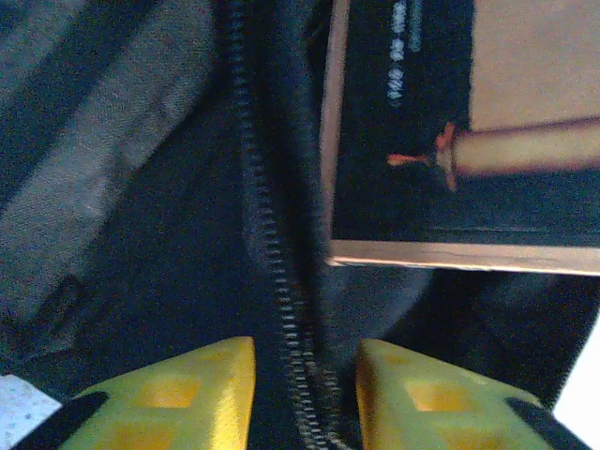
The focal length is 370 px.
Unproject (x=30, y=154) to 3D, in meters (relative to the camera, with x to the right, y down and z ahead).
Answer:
(-0.105, -0.027, 0.140)

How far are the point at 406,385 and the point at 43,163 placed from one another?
15.0cm

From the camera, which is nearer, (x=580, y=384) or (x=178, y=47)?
(x=178, y=47)

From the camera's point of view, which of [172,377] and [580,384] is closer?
[172,377]

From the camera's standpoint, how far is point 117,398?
63 millimetres

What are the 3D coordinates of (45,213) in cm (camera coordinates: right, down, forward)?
(-9.9, -0.4, 14.1)

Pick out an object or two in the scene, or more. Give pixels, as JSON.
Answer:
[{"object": "book", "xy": [469, 142]}]

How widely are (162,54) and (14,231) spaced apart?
0.089 metres

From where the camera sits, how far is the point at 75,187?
0.144 m

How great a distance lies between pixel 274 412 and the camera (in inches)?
6.34

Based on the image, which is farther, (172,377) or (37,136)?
(37,136)

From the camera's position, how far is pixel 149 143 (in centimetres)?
15.4

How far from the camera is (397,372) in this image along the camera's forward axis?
0.072 metres

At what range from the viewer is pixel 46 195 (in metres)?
0.141

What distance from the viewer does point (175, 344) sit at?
0.544 ft

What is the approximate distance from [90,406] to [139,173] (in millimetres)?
115

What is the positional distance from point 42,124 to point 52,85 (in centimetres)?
1.6

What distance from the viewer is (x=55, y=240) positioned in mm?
145
